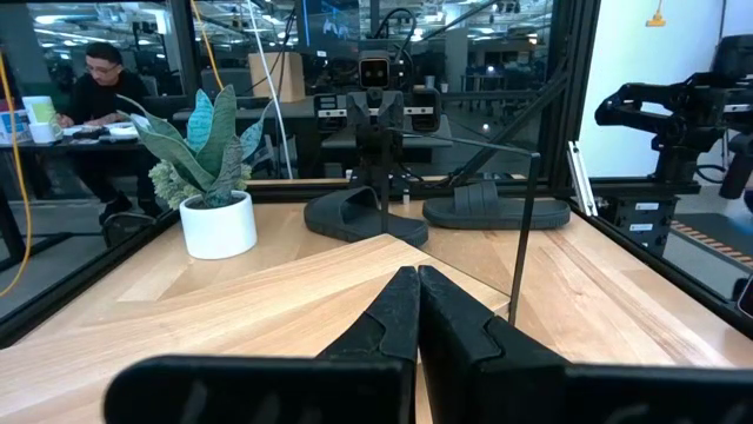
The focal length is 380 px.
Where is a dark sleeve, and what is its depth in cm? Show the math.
Pixel: (79, 107)
Opposite edges: (76, 83), (79, 123)
Span in the image = √((79 - 76)² + (123 - 83)²) = 40 px
True span ≈ 22.7 cm
Depth = focal length × true span / span in the image = 380 × 22.7 / 40 = 215.7 cm
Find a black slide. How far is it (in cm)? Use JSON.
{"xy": [474, 211], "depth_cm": 62.2}
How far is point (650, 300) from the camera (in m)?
0.426
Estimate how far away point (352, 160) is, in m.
1.077
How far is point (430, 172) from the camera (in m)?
0.994
